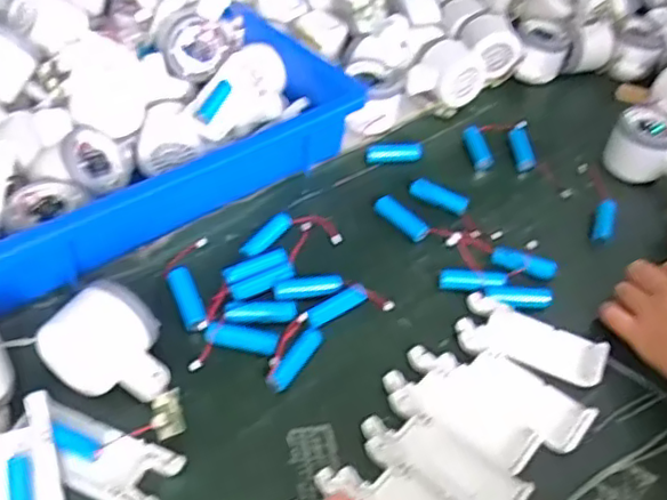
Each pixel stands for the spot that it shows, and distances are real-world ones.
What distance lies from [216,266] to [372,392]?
0.154 m

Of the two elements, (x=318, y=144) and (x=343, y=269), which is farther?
(x=318, y=144)

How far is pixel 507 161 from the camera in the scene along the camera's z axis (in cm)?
67.3

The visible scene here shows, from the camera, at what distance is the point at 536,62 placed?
77.9 centimetres

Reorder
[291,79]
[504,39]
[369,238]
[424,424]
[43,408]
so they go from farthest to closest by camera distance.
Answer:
[504,39] → [291,79] → [369,238] → [424,424] → [43,408]

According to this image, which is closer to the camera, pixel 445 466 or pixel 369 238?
pixel 445 466

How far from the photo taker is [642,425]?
0.493 m

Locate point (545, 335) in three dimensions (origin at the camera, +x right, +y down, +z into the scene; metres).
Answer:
(0.161, 0.065, 0.529)

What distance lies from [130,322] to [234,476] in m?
0.119

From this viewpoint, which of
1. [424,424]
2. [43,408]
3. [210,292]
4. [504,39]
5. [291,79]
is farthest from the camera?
[504,39]

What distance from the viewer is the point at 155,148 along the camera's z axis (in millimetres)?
584

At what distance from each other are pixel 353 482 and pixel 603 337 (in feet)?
0.759

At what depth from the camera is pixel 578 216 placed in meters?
0.645

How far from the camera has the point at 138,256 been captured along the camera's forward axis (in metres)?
0.538

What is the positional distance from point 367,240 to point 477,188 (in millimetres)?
143

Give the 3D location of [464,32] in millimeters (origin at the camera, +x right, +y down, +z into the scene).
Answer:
(149, -248, 795)

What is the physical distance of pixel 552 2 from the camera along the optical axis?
83.4 cm

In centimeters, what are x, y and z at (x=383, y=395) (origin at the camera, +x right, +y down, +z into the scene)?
(3.4, 10.1, 48.2)

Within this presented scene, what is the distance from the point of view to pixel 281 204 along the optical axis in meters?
0.608

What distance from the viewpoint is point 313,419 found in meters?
0.467

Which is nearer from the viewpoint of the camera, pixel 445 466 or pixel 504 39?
pixel 445 466

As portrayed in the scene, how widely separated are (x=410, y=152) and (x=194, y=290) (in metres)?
0.266

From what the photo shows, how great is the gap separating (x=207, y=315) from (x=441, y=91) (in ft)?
1.194
